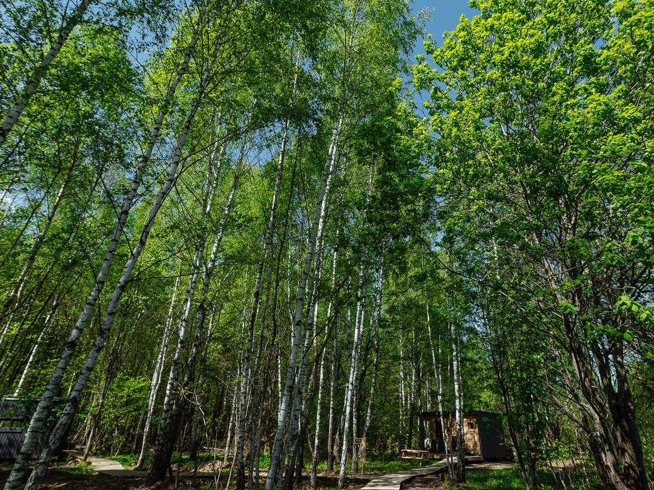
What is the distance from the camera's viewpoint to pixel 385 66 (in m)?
8.98

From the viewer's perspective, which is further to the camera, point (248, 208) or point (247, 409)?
point (248, 208)

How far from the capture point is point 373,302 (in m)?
12.0

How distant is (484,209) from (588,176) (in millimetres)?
1754

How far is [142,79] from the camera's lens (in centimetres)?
685

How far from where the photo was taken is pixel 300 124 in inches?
300

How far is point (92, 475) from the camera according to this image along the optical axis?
1126 centimetres

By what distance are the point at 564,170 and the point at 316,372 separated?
22.9 feet

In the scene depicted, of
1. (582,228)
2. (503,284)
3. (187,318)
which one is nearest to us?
(582,228)

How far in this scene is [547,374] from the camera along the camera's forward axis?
684 centimetres

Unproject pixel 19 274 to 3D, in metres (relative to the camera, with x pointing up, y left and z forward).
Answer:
(-0.90, 9.63, 12.10)

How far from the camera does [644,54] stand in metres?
4.68

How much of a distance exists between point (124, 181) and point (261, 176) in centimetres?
336

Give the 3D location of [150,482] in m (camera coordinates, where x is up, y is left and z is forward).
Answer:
(-5.83, 4.21, 9.08)

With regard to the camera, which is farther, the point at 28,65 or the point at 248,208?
the point at 248,208

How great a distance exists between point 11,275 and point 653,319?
622 inches

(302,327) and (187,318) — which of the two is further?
(187,318)

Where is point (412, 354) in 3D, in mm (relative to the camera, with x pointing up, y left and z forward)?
(-5320, -4316, 15910)

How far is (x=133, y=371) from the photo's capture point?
19359 mm

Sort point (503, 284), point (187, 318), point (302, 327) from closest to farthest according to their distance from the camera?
point (503, 284) → point (302, 327) → point (187, 318)

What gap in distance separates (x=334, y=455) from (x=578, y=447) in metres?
9.82

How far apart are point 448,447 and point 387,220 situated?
9.57 meters

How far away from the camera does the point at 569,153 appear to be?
15.1 ft
